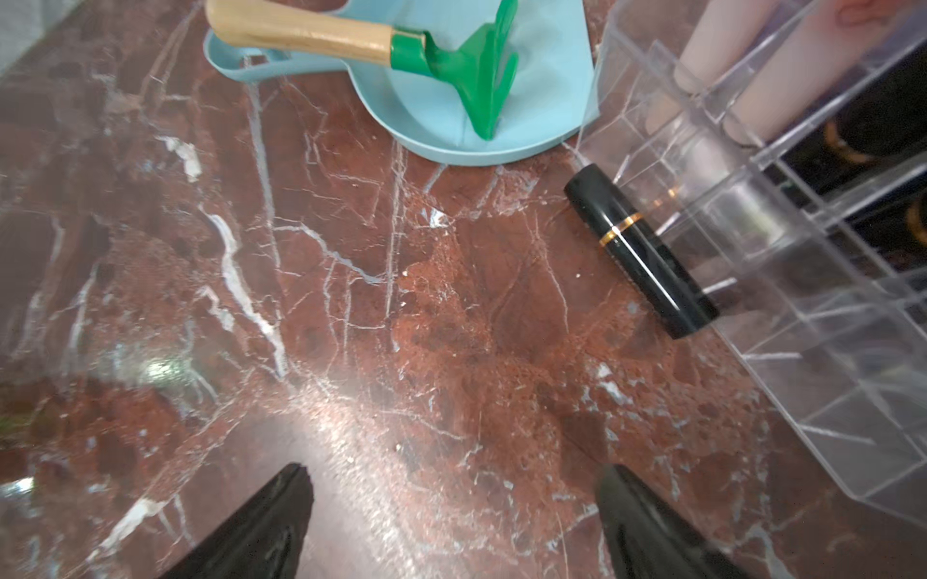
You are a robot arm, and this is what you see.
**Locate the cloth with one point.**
not in frame

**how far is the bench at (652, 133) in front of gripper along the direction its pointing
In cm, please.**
bench not visible

